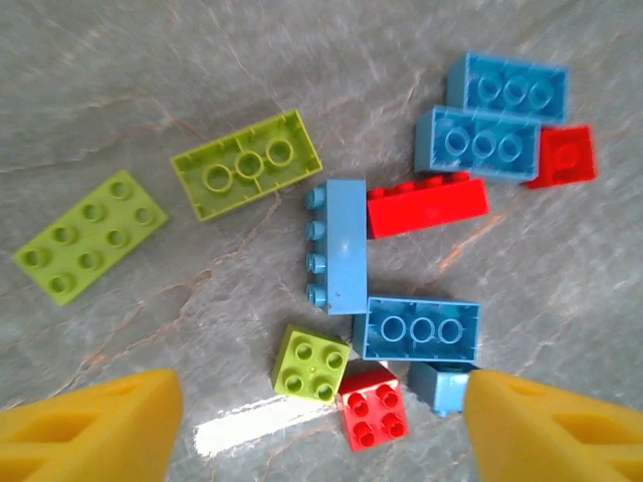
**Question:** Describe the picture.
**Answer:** Lime green, blue and red toy building bricks lie scattered on a grey, veined stone-like surface, with yellow gripper fingers at the bottom corners.

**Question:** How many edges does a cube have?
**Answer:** A cube has twelve edges.

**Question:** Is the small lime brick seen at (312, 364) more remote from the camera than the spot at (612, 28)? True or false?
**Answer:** False.

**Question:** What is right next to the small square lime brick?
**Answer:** A small red brick sits right next to the small lime brick.

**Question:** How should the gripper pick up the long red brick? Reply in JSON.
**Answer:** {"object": "long red brick", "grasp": "pinch across its narrow width", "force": "gentle but firm", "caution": "avoid bumping the neighbouring blue bricks"}

